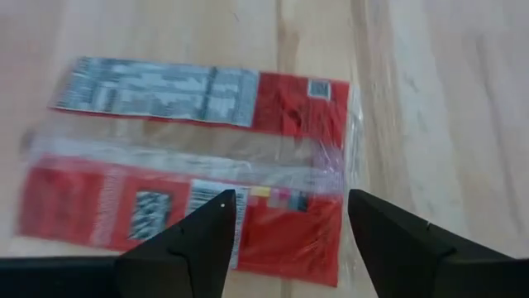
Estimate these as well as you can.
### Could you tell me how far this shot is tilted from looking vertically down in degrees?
16

